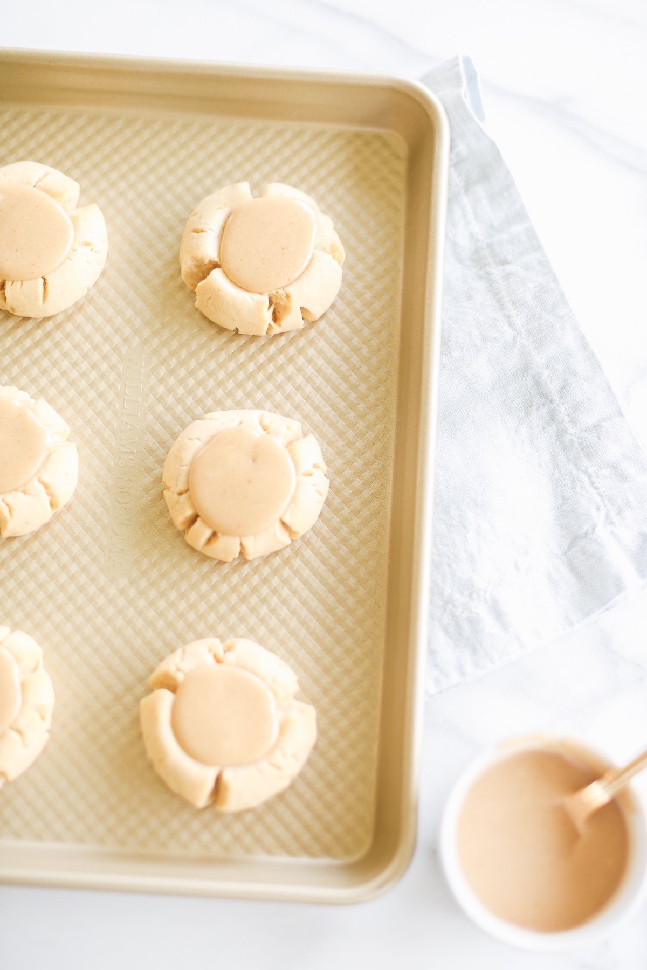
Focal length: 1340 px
* **estimated 3D distance, the caramel filling center @ (x=241, y=482) to the cookie dough ball @ (x=227, y=725):** 90 mm
* **the cookie dough ball @ (x=227, y=725) range from camera:** 486 mm
* **the caramel filling center @ (x=241, y=482) z distance from camera:** 503 mm
* **depth reading for the spot at (x=358, y=685):** 505 mm
* **the spot at (x=298, y=498) depth:** 503 mm
